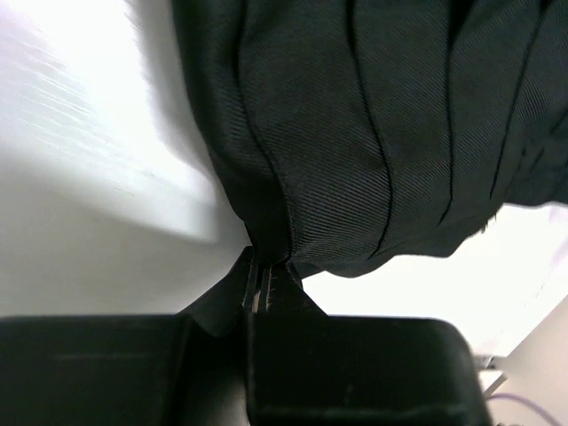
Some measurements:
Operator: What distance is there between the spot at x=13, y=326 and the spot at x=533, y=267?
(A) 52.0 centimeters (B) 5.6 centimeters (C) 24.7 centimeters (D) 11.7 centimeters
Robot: A
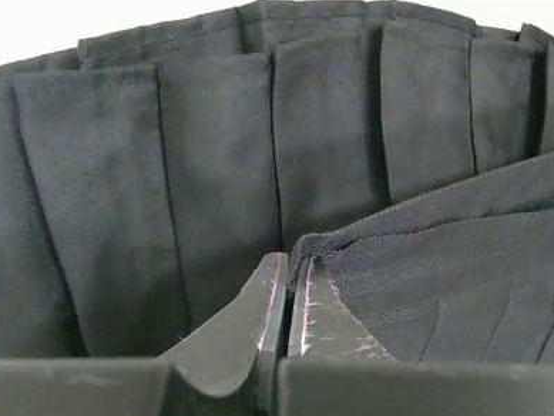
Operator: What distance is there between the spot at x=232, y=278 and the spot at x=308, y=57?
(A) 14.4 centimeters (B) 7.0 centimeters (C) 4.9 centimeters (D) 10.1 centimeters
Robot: D
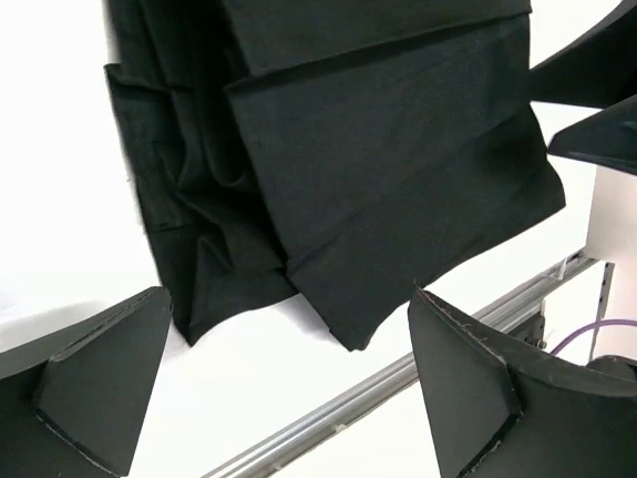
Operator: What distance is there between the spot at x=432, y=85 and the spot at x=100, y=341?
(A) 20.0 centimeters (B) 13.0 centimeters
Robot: A
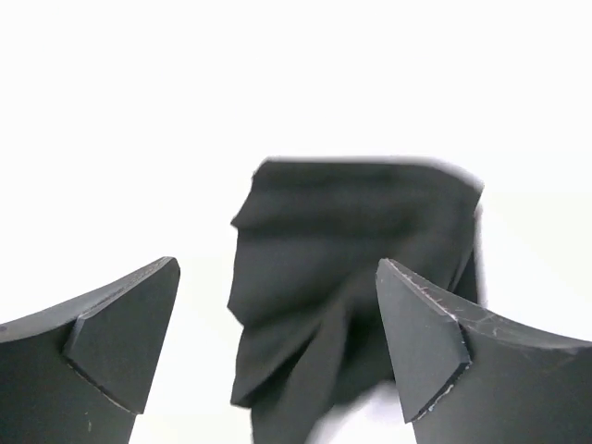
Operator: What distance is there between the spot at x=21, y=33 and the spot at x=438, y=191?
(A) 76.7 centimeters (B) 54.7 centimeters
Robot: B
